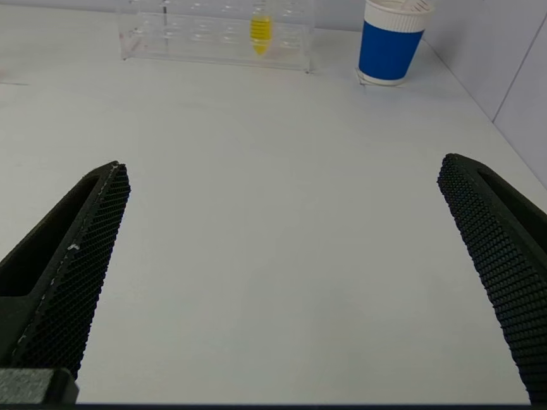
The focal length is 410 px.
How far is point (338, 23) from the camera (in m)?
0.656
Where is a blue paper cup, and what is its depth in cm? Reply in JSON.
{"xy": [393, 25], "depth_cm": 44.9}
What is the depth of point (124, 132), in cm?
38.2
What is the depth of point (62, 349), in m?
0.082
